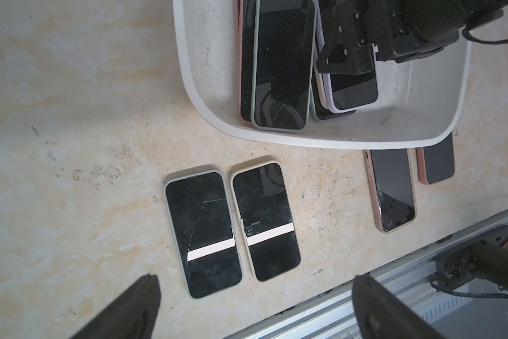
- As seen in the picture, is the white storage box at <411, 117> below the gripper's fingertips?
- no
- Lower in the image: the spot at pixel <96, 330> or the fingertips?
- the spot at pixel <96, 330>
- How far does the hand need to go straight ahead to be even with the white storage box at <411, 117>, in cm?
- roughly 24.3 centimeters
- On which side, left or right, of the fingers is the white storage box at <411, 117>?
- right
